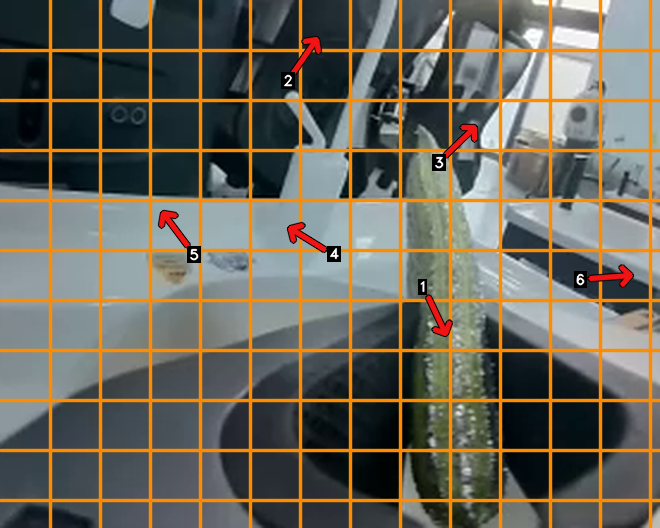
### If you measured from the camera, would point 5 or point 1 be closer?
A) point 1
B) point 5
A)

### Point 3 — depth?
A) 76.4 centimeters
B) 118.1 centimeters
B)

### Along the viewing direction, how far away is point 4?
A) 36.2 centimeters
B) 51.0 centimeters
A)

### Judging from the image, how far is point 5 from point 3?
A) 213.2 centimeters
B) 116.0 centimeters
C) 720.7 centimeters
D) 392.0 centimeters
B)

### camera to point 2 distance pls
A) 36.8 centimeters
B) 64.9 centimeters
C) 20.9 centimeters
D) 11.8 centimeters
B)

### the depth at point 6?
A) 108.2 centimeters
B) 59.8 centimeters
B)

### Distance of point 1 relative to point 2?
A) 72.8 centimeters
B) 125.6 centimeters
A)

